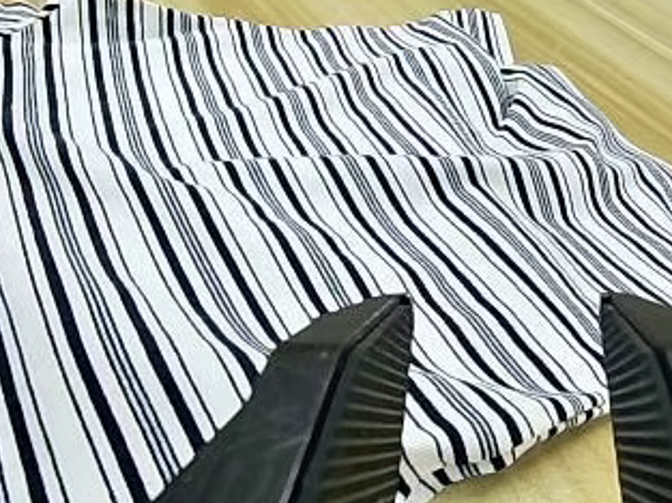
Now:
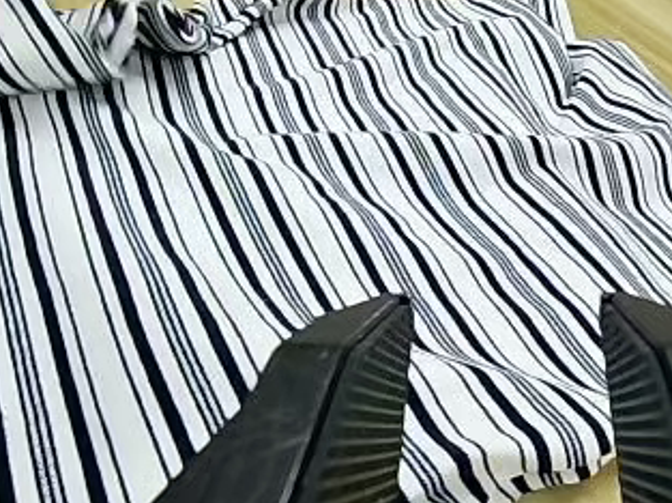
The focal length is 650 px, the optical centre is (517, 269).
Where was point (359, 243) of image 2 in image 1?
[297, 262]
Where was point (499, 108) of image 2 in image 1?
[435, 130]
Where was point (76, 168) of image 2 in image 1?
[22, 200]
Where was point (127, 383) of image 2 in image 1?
[69, 400]
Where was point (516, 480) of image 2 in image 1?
[437, 473]
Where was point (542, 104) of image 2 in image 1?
[478, 125]
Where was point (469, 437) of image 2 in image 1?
hidden
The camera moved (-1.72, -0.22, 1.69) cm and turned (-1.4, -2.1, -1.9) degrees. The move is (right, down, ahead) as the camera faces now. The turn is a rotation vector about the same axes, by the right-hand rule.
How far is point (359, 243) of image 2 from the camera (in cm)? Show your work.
In image 1: (297, 262)
Lens distortion: small
With the camera's turn undone = (297, 262) rotated by (1.4, 2.1, 1.9) degrees = (324, 239)
Parallax in x = 324 − 359 = -35 px
Pixels from centre = 324 − 517 = -193 px
Depth = (focal length × move right − pixels from centre × move ahead) ÷ parallax = (650 × (-1.72) − (-193) × 1.69) ÷ (-35) = (-1118 − (-326.17)) ÷ (-35) = -791.83 ÷ (-35) = 22.6 cm
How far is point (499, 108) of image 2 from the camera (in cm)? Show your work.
In image 1: (435, 130)
Lens distortion: small
With the camera's turn undone = (435, 130) rotated by (1.4, 2.1, 1.9) degrees = (464, 112)
Parallax in x = 464 − 499 = -35 px
Pixels from centre = 464 − 517 = -53 px
Depth = (focal length × move right − pixels from centre × move ahead) ÷ parallax = (650 × (-1.72) − (-53) × 1.69) ÷ (-35) = (-1118 − (-89.57)) ÷ (-35) = -1028.43 ÷ (-35) = 29.4 cm
